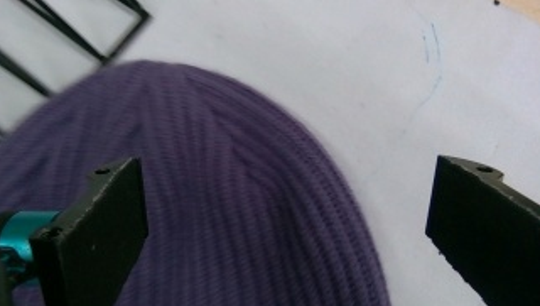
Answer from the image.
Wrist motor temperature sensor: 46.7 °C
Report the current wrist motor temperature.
46.7 °C
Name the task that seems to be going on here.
picking up a knit hat
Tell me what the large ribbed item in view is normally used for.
keeping the head warm
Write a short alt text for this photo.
A purple ribbed knit beanie lies on a white surface near a gripper's black jaws.
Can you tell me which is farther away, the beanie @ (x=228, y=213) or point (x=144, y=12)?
point (x=144, y=12)
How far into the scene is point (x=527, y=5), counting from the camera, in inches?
~8.0 inches
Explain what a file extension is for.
It indicates a file's type, which helps the computer choose a program to open it.
